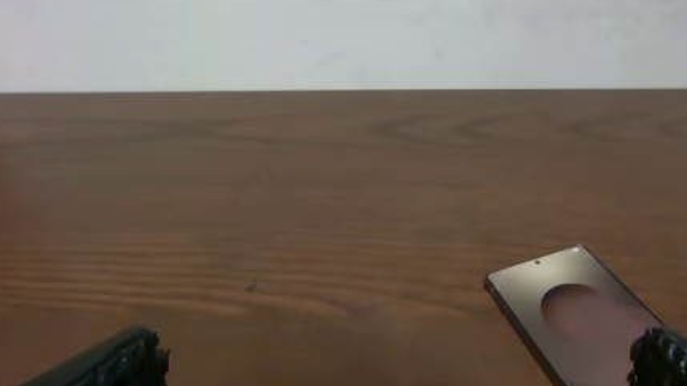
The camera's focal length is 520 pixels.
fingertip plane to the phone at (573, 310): 17.1 centimeters
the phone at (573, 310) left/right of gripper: Right
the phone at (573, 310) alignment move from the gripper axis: Right by 10.3 centimeters, then down by 13.7 centimeters
